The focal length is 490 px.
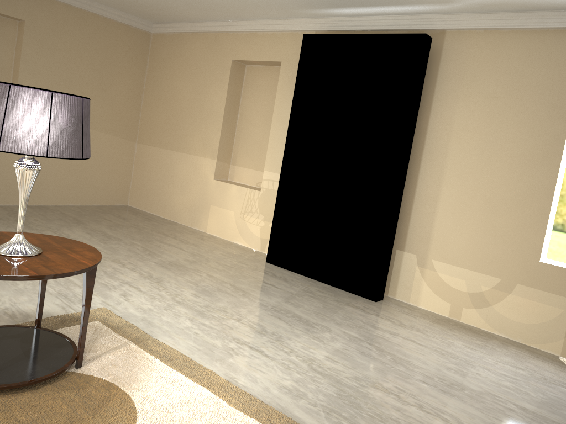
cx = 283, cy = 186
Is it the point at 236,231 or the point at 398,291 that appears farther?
the point at 236,231

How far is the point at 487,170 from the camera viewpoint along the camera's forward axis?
12.1 feet

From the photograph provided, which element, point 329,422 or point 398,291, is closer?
point 329,422

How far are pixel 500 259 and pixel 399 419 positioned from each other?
1.86 m

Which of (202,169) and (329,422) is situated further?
(202,169)

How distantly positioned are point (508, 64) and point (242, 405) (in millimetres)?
3028

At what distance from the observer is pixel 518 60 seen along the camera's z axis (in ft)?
11.8

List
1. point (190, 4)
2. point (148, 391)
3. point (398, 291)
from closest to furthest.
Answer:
point (148, 391) < point (398, 291) < point (190, 4)

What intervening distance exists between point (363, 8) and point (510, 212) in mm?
2027

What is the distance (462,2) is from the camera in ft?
11.7

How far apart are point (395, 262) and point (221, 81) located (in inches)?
109

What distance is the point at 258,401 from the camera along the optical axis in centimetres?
213

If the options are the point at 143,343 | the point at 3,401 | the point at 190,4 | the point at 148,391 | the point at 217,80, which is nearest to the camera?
the point at 3,401

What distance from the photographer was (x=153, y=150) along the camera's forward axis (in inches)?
241

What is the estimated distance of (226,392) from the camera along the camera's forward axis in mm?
2152

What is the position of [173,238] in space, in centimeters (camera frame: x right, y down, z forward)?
(-111, 54, 499)

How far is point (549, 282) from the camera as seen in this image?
3423 mm

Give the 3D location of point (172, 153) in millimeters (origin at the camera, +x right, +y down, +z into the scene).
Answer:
(-1339, -394, 5915)

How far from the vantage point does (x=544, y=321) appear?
3.43m

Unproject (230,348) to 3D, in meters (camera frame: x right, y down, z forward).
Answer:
(-0.28, 0.88, 2.64)

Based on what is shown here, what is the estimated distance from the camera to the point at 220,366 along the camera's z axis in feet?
7.94

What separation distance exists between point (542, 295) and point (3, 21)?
217 inches

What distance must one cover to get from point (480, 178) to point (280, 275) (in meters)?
1.82
